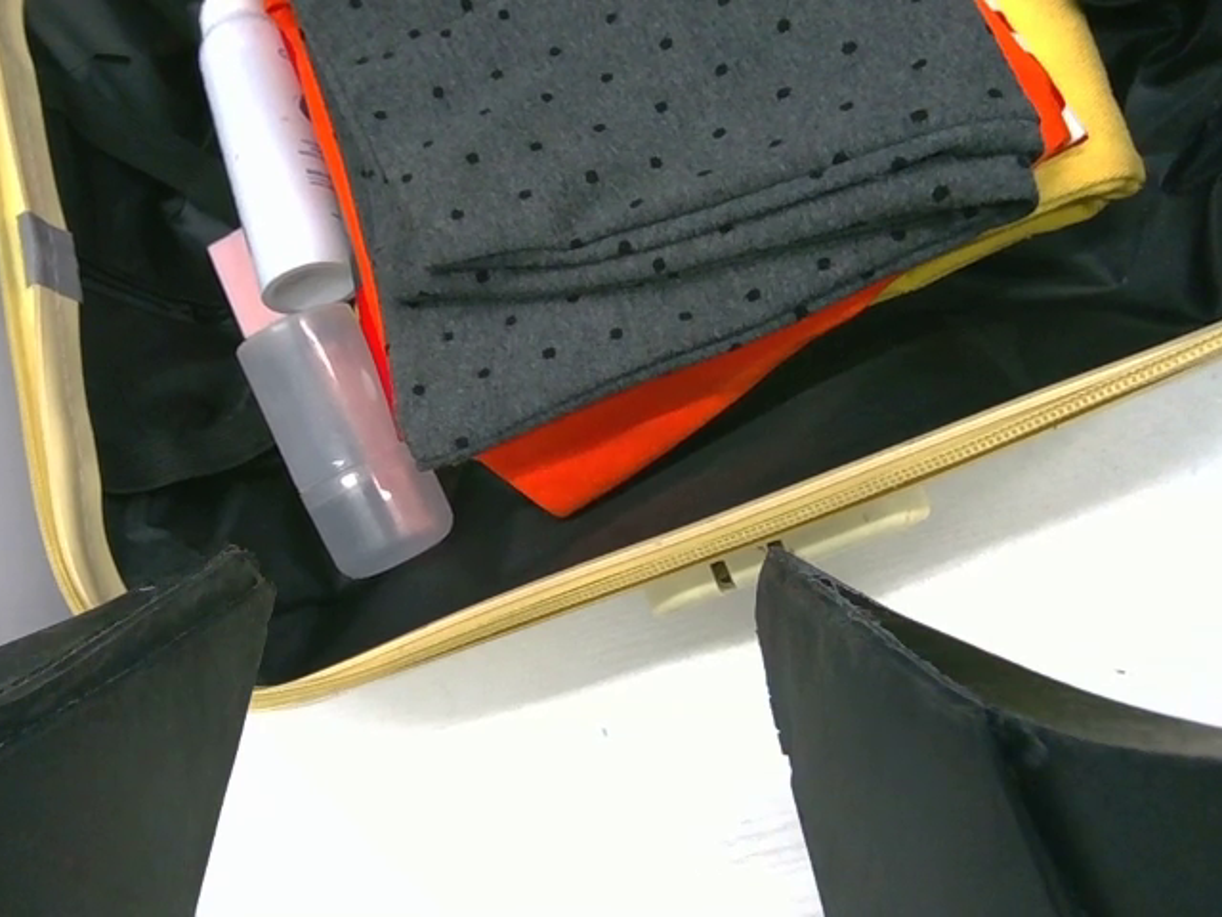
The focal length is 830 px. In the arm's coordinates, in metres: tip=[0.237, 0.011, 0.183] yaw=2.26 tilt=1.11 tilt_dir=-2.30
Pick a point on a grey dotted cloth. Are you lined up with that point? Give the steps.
Grey dotted cloth: at (650, 170)
Spot straight below the gripper: (590, 585)
Offset right in the image ≈ 0.015 m
Offset up in the image ≈ 0.126 m
Image right, in the arm's axes = (cos(yaw), sin(yaw)) = (cos(2.26), sin(2.26)) = (-0.636, 0.772)
Image up, in the arm's axes = (-sin(yaw), cos(yaw)) = (-0.772, -0.636)
Move = offset right * image right + offset up * image up = 0.015 * (-0.636, 0.772) + 0.126 * (-0.772, -0.636) = (-0.107, -0.069) m
Goal = tip + move = (0.237, 0.011) + (-0.107, -0.069) = (0.130, -0.058) m
Distance to move = sqrt((-0.107)^2 + (-0.069)^2) = 0.127 m
Lined up (within 0.02 m)? 0.127 >= 0.02, so no
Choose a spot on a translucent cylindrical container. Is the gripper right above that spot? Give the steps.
Translucent cylindrical container: at (375, 501)
Spot straight below the gripper: (590, 585)
Offset right in the image ≈ -0.097 m
Offset up in the image ≈ 0.036 m
Image right, in the arm's axes = (cos(yaw), sin(yaw)) = (cos(2.26), sin(2.26)) = (-0.636, 0.772)
Image up, in the arm's axes = (-sin(yaw), cos(yaw)) = (-0.772, -0.636)
Move = offset right * image right + offset up * image up = -0.097 * (-0.636, 0.772) + 0.036 * (-0.772, -0.636) = (0.034, -0.098) m
Goal = tip + move = (0.237, 0.011) + (0.034, -0.098) = (0.271, -0.087) m
Distance to move = sqrt(0.034^2 + (-0.098)^2) = 0.104 m
Lined up (within 0.02 m)? 0.104 >= 0.02, so no
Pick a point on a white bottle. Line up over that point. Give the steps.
White bottle: at (283, 191)
Spot straight below the gripper: (590, 585)
Offset right in the image ≈ -0.139 m
Offset up in the image ≈ 0.164 m
Image right, in the arm's axes = (cos(yaw), sin(yaw)) = (cos(2.26), sin(2.26)) = (-0.636, 0.772)
Image up, in the arm's axes = (-sin(yaw), cos(yaw)) = (-0.772, -0.636)
Move = offset right * image right + offset up * image up = -0.139 * (-0.636, 0.772) + 0.164 * (-0.772, -0.636) = (-0.038, -0.212) m
Goal = tip + move = (0.237, 0.011) + (-0.038, -0.212) = (0.199, -0.201) m
Distance to move = sqrt((-0.038)^2 + (-0.212)^2) = 0.215 m
Lined up before the move (within 0.02 m)? 0.215 >= 0.02, so no
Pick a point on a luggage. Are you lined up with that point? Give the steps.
Luggage: at (1121, 297)
Spot straight below the gripper: (590, 585)
Offset right in the image ≈ 0.158 m
Offset up in the image ≈ 0.098 m
Image right, in the arm's axes = (cos(yaw), sin(yaw)) = (cos(2.26), sin(2.26)) = (-0.636, 0.772)
Image up, in the arm's axes = (-sin(yaw), cos(yaw)) = (-0.772, -0.636)
Move = offset right * image right + offset up * image up = 0.158 * (-0.636, 0.772) + 0.098 * (-0.772, -0.636) = (-0.176, 0.060) m
Goal = tip + move = (0.237, 0.011) + (-0.176, 0.060) = (0.061, 0.071) m
Distance to move = sqrt((-0.176)^2 + 0.060^2) = 0.186 m
Lined up (within 0.02 m)? 0.186 >= 0.02, so no
